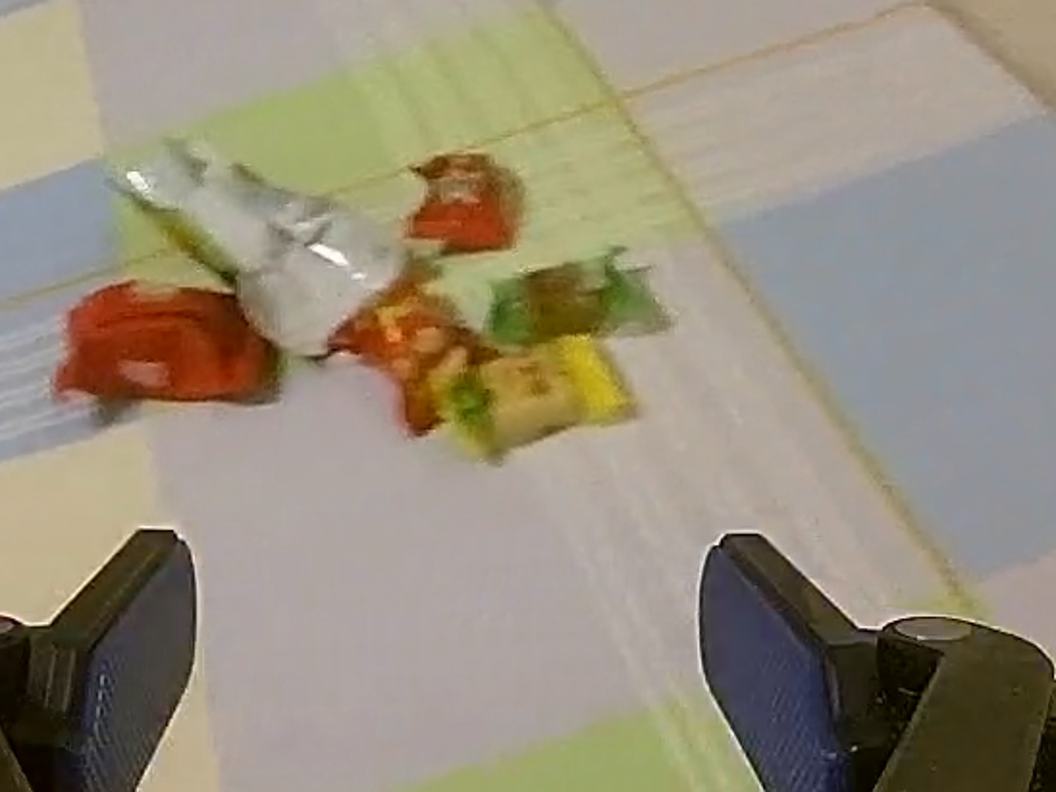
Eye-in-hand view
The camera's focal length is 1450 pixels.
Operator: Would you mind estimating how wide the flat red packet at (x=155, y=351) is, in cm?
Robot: ~3.5 centimeters
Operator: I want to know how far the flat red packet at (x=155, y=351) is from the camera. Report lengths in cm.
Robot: ~41.8 centimeters
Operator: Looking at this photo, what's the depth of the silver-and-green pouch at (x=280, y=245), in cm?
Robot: ~43.6 centimeters
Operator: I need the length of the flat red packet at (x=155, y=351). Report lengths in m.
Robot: ~0.064 meters
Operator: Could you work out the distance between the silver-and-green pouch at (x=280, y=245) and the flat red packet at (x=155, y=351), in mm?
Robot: ~50 millimeters
